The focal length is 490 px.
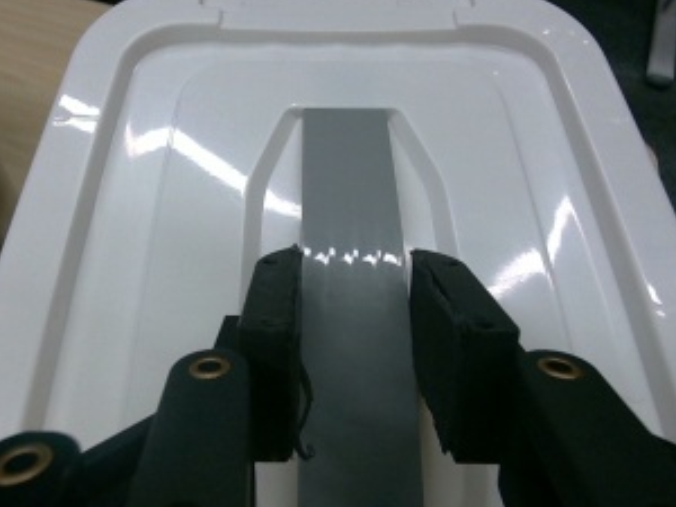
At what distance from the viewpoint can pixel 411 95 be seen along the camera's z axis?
20.6 centimetres

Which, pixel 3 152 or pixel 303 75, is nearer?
pixel 303 75

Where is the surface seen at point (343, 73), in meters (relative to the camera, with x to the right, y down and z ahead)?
(0.002, -0.077, 0.210)

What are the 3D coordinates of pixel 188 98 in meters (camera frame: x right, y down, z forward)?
(-0.062, -0.065, 0.201)

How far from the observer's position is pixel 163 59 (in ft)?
0.69

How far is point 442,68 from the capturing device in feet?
0.70

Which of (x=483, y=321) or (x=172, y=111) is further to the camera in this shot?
(x=172, y=111)

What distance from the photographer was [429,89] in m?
0.21

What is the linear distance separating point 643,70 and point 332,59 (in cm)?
158.3

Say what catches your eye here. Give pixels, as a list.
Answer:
- lid [120,212]

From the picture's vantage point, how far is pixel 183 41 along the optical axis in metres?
0.21

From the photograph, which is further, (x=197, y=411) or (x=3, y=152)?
(x=3, y=152)

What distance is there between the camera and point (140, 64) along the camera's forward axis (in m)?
0.21

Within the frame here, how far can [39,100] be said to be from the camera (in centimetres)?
34.4

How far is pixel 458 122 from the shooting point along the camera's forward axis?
0.20 m

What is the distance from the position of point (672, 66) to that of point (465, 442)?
169.4 centimetres

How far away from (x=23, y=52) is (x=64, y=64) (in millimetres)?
38
